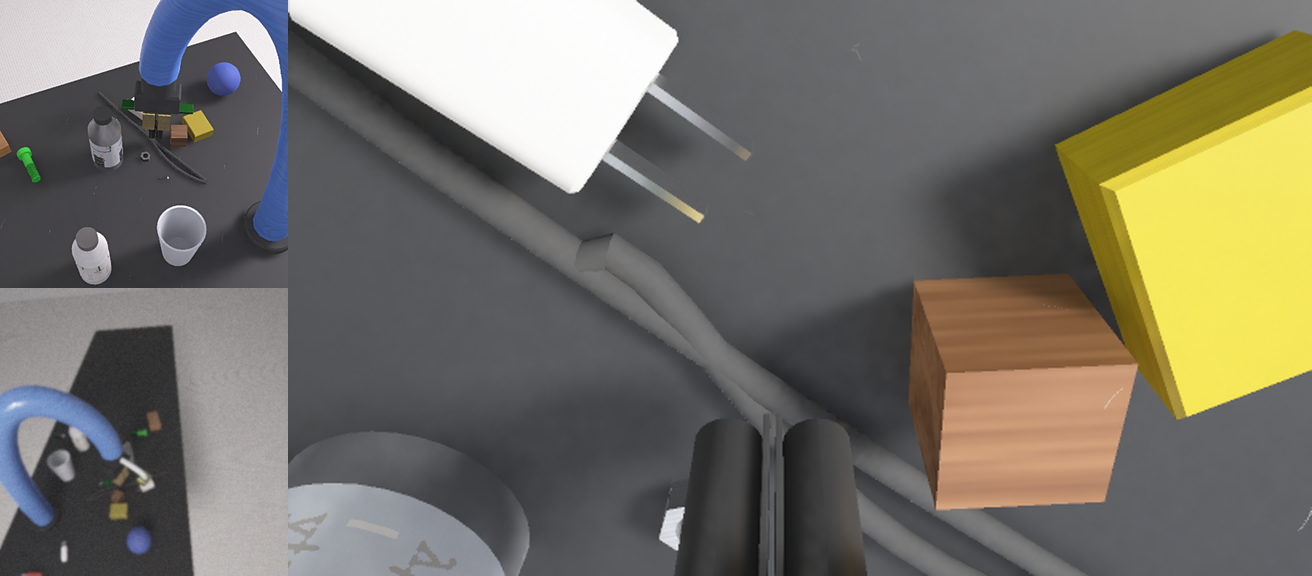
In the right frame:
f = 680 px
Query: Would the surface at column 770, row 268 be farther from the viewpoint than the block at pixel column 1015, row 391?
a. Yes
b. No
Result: a
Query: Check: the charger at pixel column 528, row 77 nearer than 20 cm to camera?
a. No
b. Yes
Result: b
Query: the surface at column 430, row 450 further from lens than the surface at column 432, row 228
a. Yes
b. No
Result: a
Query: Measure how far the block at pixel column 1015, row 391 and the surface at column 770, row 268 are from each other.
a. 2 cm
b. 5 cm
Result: b
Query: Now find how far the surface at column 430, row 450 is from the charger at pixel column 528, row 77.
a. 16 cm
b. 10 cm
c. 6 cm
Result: b
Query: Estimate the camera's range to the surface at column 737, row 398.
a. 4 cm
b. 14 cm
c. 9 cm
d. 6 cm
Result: b
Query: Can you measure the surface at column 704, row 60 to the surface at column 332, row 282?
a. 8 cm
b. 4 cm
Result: a
